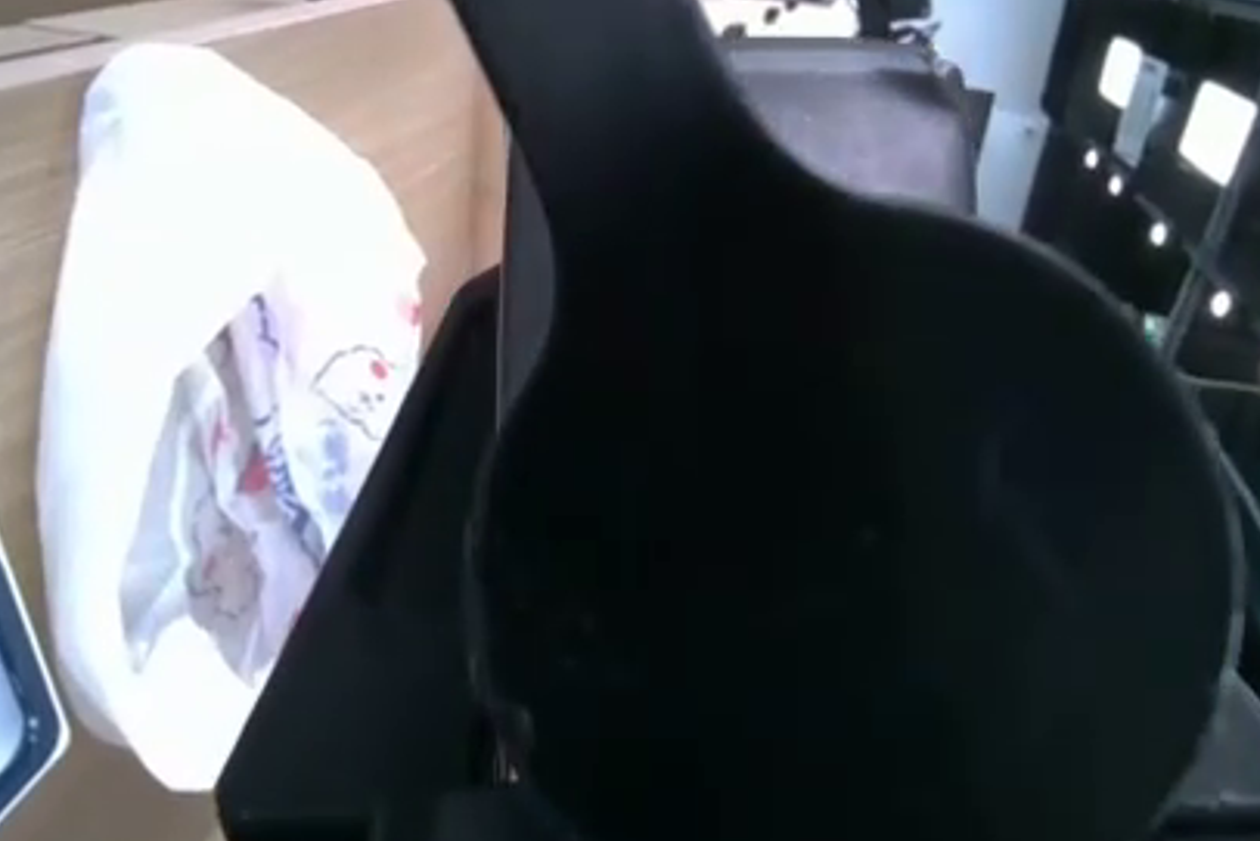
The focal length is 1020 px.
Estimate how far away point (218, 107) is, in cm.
39.9
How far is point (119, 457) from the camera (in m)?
0.361
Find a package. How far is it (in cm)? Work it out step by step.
Location: (259, 197)
Edges: (170, 785), (269, 91)
Span in the image = sqrt((269 - 170)^2 + (785 - 91)^2) = 701 px
Actual span ≈ 28.8 cm
Distance = focal length * actual span / span in the image = 1020 * 28.8 / 701 = 41.9 cm
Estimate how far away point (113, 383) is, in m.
0.366
